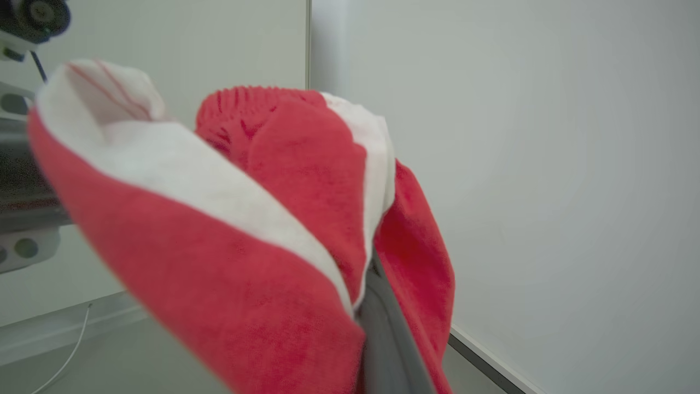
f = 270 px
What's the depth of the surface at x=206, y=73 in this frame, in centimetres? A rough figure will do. Roughly 55 cm
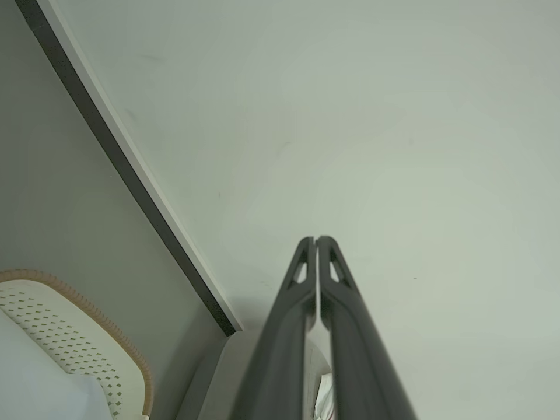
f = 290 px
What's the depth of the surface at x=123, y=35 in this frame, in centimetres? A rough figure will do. Roughly 52 cm
